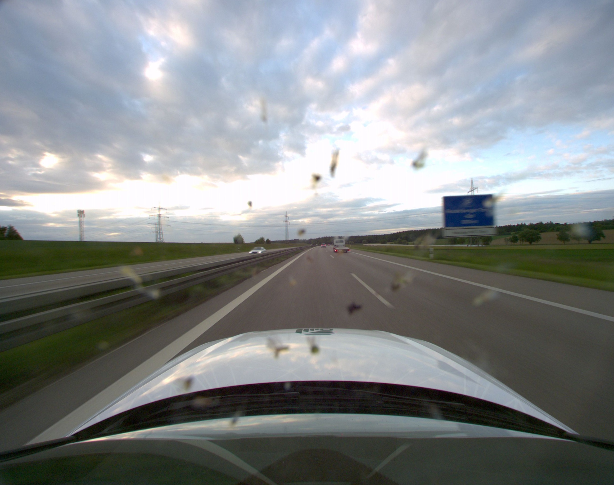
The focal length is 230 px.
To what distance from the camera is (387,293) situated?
22.4 ft

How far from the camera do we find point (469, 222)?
1798 cm

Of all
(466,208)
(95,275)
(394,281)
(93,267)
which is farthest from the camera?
(93,267)

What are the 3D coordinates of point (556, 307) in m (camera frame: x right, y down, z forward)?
(5.54, 1.48, 5.19)

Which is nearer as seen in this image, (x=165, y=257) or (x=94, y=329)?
(x=94, y=329)

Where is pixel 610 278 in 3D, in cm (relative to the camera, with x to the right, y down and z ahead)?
(1099, 134, 844)

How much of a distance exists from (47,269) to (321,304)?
78.0 feet

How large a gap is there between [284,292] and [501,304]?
18.5 ft

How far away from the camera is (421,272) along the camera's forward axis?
11.4 meters

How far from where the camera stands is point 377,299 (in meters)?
6.15

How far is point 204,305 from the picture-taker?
19.1ft

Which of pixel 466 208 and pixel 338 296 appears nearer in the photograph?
pixel 338 296

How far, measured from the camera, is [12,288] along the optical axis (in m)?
10.9

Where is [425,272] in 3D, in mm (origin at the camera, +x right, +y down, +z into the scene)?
(5649, 1538, 11337)

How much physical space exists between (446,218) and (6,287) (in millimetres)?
26591

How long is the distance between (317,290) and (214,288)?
3574 millimetres

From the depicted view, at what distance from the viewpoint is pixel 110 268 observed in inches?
803

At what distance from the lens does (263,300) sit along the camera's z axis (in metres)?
6.17

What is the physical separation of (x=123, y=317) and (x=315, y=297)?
4332 millimetres

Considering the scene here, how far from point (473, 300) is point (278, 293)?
5.34 m

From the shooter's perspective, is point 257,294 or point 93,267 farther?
point 93,267

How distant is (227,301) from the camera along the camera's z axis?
20.2ft

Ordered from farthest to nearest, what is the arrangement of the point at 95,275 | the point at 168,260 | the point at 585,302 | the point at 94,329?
1. the point at 168,260
2. the point at 95,275
3. the point at 585,302
4. the point at 94,329
